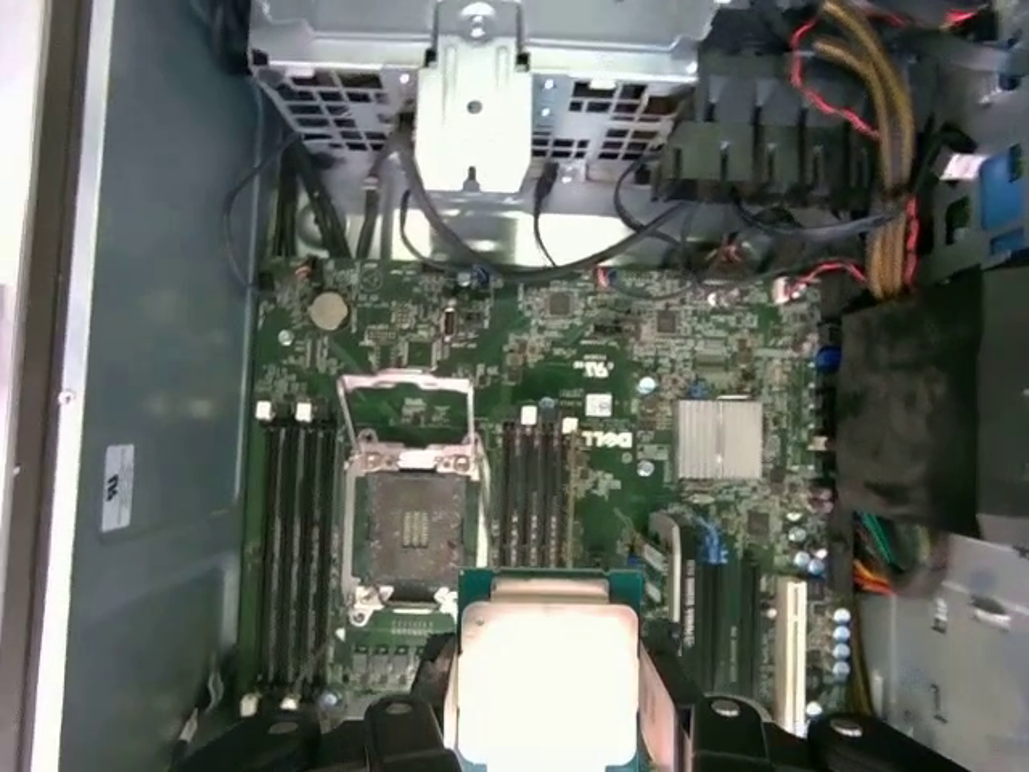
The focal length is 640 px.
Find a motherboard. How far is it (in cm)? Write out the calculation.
Location: (447, 422)
Opposite edges: (248, 483), (830, 504)
Apparent size = √((830 - 248)² + (504 - 483)²) = 582 px
True size ≈ 30.7 cm
Depth = focal length · true size / apparent size = 640 · 30.7 / 582 = 33.8 cm
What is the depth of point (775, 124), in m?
0.275
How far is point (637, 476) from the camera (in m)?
0.341
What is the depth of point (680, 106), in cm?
28.9
